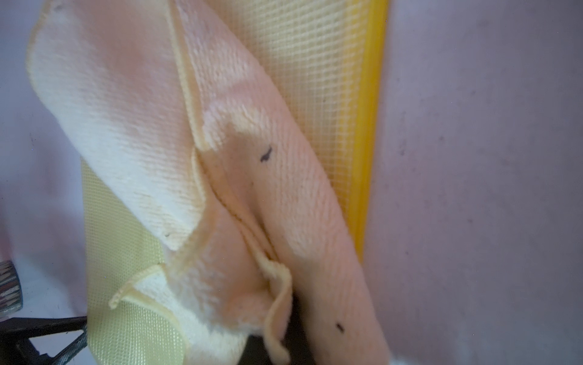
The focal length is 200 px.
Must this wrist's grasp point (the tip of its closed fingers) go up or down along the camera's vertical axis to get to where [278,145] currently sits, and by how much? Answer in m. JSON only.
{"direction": "up", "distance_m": 0.063}

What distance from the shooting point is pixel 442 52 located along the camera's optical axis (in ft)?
0.215

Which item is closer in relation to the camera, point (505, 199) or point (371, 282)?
point (505, 199)

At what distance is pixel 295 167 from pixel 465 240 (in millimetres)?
62

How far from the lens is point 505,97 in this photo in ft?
0.200

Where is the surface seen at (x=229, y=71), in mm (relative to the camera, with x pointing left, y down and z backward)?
(20, -38, -75)

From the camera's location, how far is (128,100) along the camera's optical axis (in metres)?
0.076

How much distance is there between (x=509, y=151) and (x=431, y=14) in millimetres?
47

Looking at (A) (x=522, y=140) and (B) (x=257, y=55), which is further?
(B) (x=257, y=55)

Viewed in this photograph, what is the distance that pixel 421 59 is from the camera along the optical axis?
0.221 ft

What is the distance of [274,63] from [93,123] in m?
0.072

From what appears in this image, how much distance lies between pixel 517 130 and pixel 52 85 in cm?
16.3

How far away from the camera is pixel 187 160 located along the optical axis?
0.078 meters

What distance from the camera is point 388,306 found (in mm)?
84

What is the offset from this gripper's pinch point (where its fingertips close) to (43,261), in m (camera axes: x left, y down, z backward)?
(0.304, 0.043, -0.160)

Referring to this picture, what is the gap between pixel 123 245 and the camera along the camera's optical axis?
148 mm

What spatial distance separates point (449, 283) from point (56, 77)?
6.45 inches

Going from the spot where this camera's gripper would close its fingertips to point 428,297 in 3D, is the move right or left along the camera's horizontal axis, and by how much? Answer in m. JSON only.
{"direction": "right", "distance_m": 0.053}

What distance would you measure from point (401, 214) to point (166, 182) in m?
0.090

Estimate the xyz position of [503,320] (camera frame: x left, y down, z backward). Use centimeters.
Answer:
(-7.1, 4.2, -6.6)

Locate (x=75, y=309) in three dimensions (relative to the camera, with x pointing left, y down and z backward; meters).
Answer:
(0.231, 0.131, -0.224)

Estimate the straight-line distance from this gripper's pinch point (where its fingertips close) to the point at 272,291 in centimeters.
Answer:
2.2

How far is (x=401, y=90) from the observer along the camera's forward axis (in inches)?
2.73

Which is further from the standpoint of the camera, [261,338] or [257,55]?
[257,55]

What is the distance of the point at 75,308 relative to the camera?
0.225 meters
